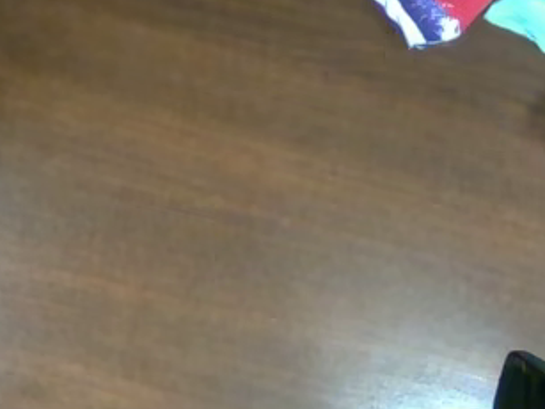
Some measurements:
### distance camera point (394, 242)
~376 millimetres

### What depth does the camera see point (107, 95) at?
~340 millimetres

### I need the actual distance from point (503, 301) to point (341, 271), not the on-screen one.
~109 millimetres

### Could you figure out which of point (414, 402) and point (98, 40) is farther away?
point (414, 402)

### What distance is point (503, 301) from the camera at?
~391 millimetres

